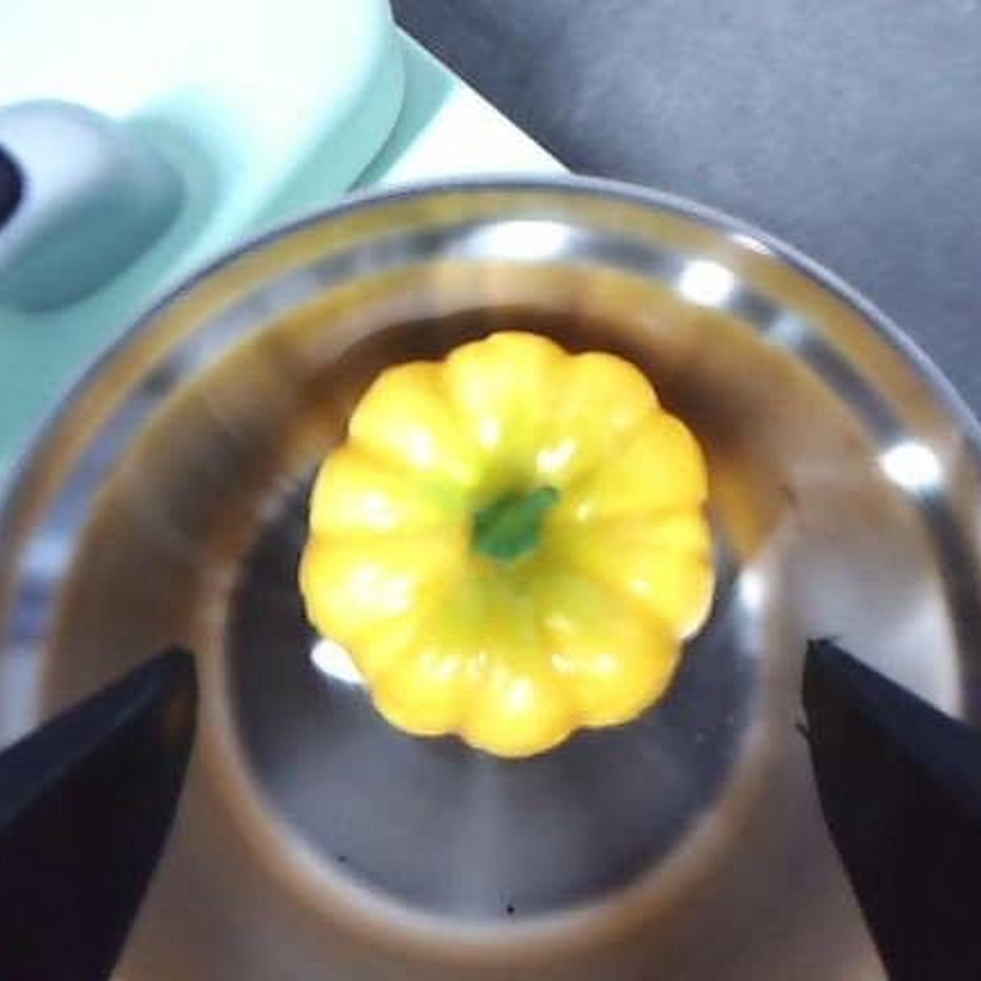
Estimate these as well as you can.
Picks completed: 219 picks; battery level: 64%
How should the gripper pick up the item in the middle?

Grip it gently by its sides, not the stem

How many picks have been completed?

219 picks

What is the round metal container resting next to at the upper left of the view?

A pale mint-green object

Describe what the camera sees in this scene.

A shiny yellow pumpkin-shaped object with a green stem sits in a round metal bowl or pan. Two dark gripper fingers reach in from the lower left and lower right. Behind it are a pale green object at the upper left and a dark grey surface at the upper right.

Where do I need to move, side to side and up and down, to be pointing at the point located at (889, 482)? (in metres) Round it. Reply in plain English.

Getting the TCP in line with the point located at (889, 482) takes 0.06 metres to the right and 0.01 metres up.

